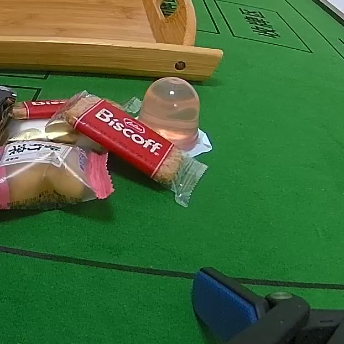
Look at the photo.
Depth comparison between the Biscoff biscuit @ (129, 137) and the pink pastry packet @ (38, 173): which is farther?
The more distant is the Biscoff biscuit.
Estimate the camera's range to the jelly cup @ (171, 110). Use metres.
About 0.227 meters from the camera.
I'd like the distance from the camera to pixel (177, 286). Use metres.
That's 0.165 meters.
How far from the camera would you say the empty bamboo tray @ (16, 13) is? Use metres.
0.360 meters, roughly.
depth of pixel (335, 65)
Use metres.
The camera is 0.426 meters from pixel (335, 65).
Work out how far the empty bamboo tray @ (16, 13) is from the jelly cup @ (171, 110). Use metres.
About 0.232 meters apart.
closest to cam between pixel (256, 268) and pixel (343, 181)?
Pixel (256, 268), I think.
